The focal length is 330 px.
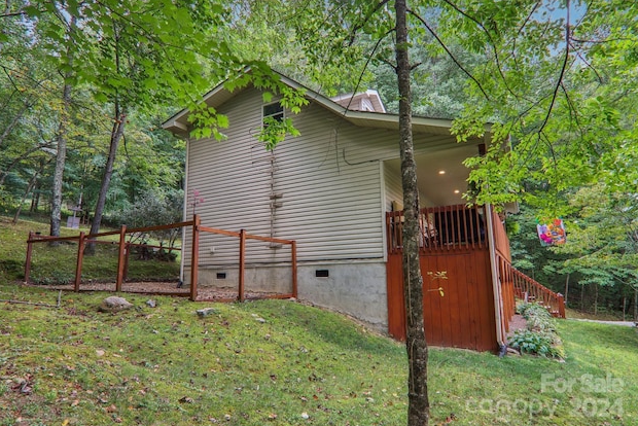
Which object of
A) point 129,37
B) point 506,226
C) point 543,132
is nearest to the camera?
point 129,37

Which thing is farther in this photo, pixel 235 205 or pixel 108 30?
pixel 235 205

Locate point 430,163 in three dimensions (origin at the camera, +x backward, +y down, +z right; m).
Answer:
(-8.95, -1.33, 2.98)

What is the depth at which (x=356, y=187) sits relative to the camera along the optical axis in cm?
848

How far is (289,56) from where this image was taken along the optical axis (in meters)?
14.1

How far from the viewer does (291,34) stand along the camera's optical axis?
11714 millimetres

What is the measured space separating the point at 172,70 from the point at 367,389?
14.6ft

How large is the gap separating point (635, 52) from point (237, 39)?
27.6 ft

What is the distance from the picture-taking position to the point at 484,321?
22.2 feet

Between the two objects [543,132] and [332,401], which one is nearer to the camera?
[332,401]

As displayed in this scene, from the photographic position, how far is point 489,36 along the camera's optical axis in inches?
150

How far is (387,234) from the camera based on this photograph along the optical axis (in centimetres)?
797

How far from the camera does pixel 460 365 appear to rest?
570cm

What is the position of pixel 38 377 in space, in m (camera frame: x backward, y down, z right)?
(-2.97, 1.47, -2.50)

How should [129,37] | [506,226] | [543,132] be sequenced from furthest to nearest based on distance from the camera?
[506,226]
[543,132]
[129,37]

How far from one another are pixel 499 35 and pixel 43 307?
26.6 ft

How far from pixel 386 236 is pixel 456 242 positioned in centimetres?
154

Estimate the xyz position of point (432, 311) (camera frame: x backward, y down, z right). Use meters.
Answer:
(-7.34, 2.16, 2.50)

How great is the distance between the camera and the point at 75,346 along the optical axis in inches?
158

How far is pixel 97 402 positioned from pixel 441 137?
24.7 feet

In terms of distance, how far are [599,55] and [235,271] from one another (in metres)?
8.76

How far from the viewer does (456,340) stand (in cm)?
700

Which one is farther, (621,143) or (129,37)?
(621,143)
